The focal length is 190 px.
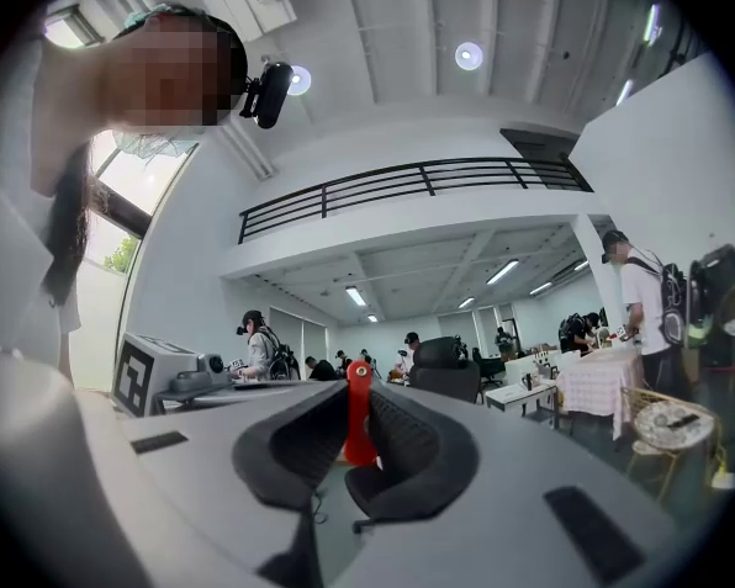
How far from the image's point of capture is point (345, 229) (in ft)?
6.761

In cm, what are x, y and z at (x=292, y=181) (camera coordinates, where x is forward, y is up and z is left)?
(277.2, 192.3, 127.6)

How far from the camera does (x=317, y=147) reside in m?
2.925

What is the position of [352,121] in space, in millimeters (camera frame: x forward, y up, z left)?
(2954, 3508, 311)

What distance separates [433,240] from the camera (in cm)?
259.8

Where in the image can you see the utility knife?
(358, 413)

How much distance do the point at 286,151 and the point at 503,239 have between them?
4429 millimetres

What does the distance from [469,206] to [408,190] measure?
85.8 centimetres

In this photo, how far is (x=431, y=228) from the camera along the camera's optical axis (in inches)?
75.20

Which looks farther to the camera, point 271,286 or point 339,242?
point 271,286

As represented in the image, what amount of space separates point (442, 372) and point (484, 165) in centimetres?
315.2

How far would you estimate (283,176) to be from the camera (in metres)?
2.873

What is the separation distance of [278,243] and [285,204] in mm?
881

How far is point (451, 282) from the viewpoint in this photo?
4.020m

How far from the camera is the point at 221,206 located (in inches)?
89.05

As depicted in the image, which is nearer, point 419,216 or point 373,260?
point 419,216

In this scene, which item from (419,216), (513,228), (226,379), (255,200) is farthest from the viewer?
(255,200)

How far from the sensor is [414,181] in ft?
7.639
